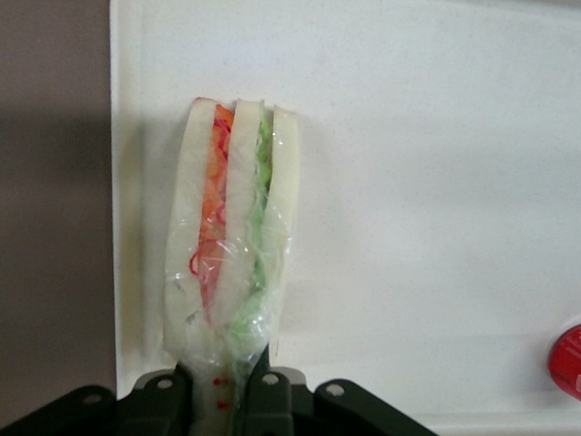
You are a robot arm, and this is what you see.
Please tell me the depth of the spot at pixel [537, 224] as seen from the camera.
I'd say 23.2 cm.

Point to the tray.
[415, 168]

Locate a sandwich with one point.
[230, 235]

